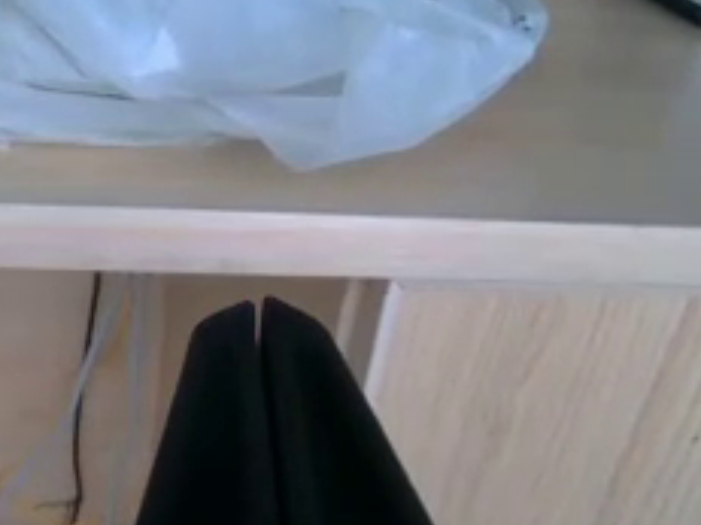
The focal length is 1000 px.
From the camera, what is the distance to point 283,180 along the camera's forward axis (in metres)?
0.28

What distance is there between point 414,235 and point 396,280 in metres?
0.02

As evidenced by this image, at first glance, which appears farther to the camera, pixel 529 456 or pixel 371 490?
pixel 529 456

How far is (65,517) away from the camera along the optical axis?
91.6 centimetres

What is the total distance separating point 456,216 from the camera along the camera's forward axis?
0.28 metres

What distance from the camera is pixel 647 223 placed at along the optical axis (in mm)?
294

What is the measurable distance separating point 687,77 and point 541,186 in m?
0.11

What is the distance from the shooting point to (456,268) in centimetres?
28.9

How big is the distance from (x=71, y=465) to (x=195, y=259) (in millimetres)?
682

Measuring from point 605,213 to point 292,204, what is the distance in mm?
88

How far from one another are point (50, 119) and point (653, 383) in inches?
8.18

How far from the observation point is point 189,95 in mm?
237

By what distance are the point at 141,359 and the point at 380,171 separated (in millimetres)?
583

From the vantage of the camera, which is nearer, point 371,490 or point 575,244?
point 371,490

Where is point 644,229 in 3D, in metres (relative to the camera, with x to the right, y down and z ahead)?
(0.078, -0.008, 0.293)

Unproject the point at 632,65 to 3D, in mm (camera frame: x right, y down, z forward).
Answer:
(96, -68, 381)

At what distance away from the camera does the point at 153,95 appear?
232 millimetres

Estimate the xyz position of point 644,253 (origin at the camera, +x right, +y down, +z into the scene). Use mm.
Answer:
(80, -1, 298)

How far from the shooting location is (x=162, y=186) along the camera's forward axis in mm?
271

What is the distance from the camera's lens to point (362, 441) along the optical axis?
3.55 inches
